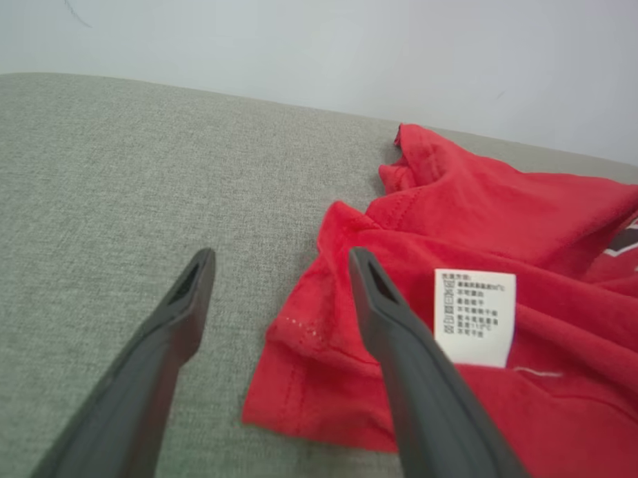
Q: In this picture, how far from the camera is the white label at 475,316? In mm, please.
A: 111 mm
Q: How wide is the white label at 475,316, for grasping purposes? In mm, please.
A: 28 mm
